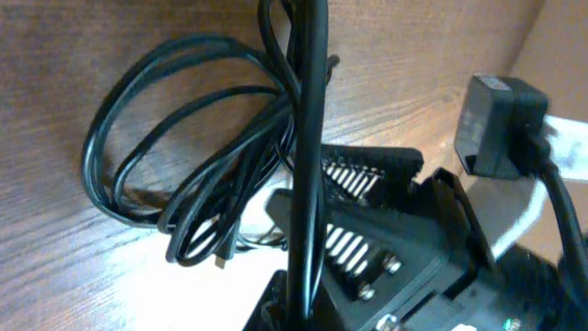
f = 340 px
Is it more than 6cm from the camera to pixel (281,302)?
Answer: yes
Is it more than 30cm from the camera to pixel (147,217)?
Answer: no
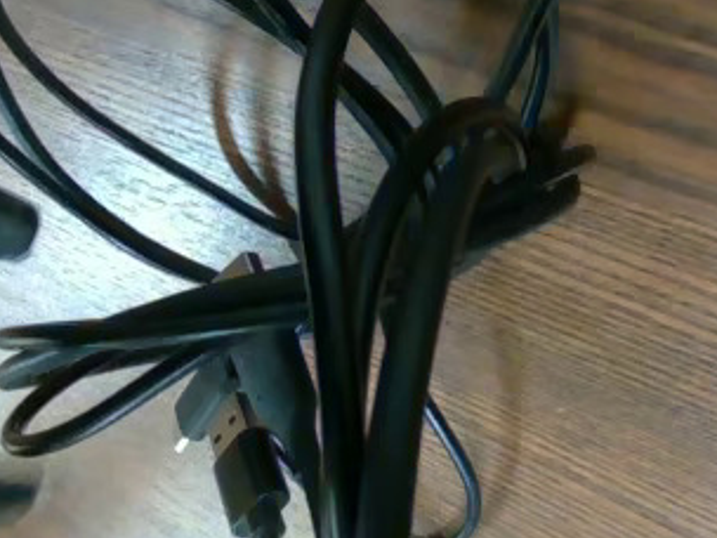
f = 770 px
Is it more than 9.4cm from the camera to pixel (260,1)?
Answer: yes
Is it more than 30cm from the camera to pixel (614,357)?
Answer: no
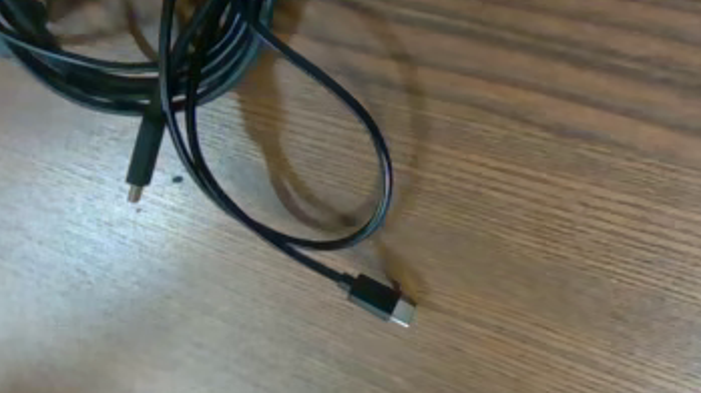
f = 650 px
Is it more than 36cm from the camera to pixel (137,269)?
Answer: no
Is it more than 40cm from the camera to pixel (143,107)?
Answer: no
